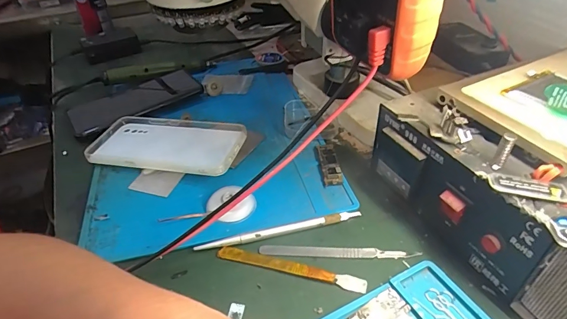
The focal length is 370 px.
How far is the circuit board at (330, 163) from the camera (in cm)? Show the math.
Opposite edges: (324, 144), (334, 185)
Actual size across the line of sight: about 4.4 cm
Apparent size = sqrt((334 - 324)^2 + (185 - 144)^2) = 42 px
Depth = focal length * actual size / apparent size = 370 * 4.4 / 42 = 38.8 cm
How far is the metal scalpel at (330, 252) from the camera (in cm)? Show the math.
Opposite edges: (258, 250), (421, 255)
Actual size across the line of sight: about 13.5 cm
Apparent size = sqrt((421 - 258)^2 + (255 - 250)^2) = 163 px
Depth = focal length * actual size / apparent size = 370 * 13.5 / 163 = 30.6 cm
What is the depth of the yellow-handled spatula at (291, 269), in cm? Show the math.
Opposite edges: (218, 250), (367, 287)
Actual size across the line of sight: about 12.2 cm
Apparent size = sqrt((367 - 218)^2 + (287 - 250)^2) = 154 px
Depth = focal length * actual size / apparent size = 370 * 12.2 / 154 = 29.3 cm
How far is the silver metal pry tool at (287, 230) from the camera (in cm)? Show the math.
Opposite edges: (192, 250), (360, 213)
Actual size across the line of sight: about 15.0 cm
Apparent size = sqrt((360 - 192)^2 + (250 - 213)^2) = 172 px
Depth = focal length * actual size / apparent size = 370 * 15.0 / 172 = 32.3 cm
